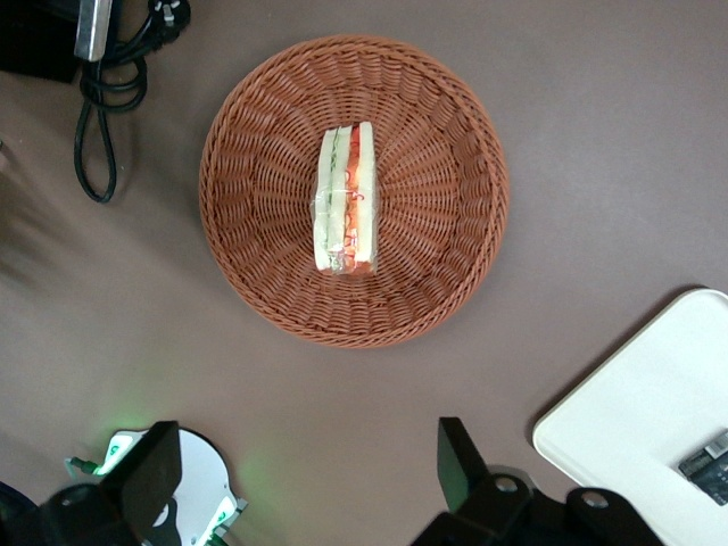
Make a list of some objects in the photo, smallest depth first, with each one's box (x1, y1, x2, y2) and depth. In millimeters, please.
- packaged sandwich: [313, 122, 377, 275]; 379 mm
- black power cable: [74, 0, 191, 204]; 412 mm
- brown wicker basket: [200, 35, 508, 348]; 438 mm
- white tray: [533, 289, 728, 546]; 517 mm

